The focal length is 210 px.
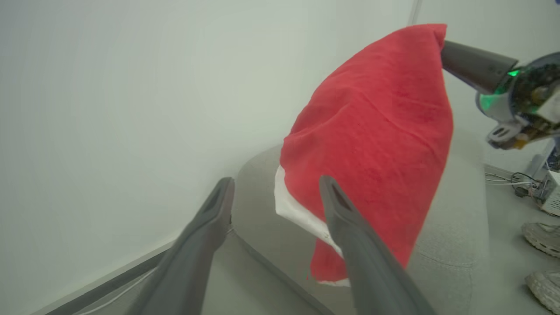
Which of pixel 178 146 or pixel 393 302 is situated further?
pixel 178 146

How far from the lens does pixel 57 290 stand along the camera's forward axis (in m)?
0.443

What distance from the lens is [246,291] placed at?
0.591m

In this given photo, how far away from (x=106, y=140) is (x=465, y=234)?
692 millimetres

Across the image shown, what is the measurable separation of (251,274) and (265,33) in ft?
2.317

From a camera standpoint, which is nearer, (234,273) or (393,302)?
(393,302)

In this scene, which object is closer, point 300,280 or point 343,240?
point 343,240

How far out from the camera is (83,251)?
0.459m

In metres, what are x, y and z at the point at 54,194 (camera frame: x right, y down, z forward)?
(-0.436, 0.053, 0.383)

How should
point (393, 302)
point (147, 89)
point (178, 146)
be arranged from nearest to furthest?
point (393, 302) → point (147, 89) → point (178, 146)

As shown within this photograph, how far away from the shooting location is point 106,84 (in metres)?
0.381

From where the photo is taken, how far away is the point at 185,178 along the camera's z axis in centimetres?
59.5

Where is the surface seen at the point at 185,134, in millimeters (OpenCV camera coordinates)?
(-246, -85, 543)

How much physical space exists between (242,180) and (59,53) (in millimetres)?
412

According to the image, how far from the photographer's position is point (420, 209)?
143 millimetres

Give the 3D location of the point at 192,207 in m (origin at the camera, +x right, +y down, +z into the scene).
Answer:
(-0.276, 0.126, 0.657)

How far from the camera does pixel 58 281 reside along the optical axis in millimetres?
440

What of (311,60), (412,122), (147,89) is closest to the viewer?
(412,122)

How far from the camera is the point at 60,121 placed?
351 millimetres

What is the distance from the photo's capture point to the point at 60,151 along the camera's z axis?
0.367 meters

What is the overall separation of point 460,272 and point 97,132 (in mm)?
673

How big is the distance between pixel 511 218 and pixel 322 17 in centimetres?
119.2

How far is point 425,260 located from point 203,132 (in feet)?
1.833
